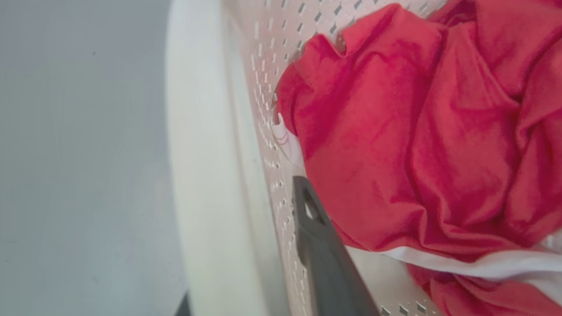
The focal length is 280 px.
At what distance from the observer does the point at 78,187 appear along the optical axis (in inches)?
8.20

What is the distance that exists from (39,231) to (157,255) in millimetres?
90

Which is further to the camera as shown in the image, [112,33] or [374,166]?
[112,33]

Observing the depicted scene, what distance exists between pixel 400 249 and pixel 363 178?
4.7 centimetres

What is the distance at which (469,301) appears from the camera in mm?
148

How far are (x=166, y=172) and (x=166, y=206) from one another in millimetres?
27

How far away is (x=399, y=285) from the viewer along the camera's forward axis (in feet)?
0.580

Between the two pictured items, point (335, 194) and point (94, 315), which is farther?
point (94, 315)

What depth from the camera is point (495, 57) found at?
157 millimetres

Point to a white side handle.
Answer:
(203, 146)

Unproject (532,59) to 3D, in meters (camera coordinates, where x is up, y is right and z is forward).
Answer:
(0.054, 0.138, 0.149)

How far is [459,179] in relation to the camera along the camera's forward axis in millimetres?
165

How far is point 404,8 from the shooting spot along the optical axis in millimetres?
169

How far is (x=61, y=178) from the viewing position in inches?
8.14

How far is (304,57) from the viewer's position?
16.3cm

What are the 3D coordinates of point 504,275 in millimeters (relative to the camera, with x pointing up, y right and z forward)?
(-61, 115, 138)

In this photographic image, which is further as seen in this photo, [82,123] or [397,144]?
[82,123]

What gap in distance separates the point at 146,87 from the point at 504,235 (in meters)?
0.261
